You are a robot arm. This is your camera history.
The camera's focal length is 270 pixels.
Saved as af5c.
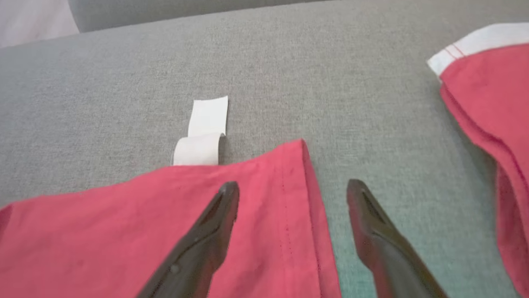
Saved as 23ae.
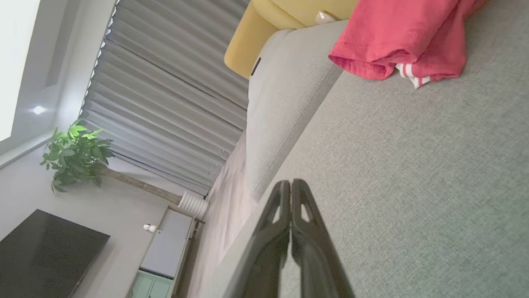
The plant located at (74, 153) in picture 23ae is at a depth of 125in.
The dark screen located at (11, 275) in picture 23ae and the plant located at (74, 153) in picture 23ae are 57in apart.
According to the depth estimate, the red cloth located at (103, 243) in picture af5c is 6in from the camera.
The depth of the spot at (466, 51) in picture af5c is 6in.
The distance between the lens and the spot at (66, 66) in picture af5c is 10in.
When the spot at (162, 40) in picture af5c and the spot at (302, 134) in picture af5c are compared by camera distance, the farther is the spot at (162, 40) in picture af5c.
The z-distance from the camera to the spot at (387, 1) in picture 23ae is 10in.
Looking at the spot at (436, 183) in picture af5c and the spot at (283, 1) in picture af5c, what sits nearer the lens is the spot at (436, 183) in picture af5c.
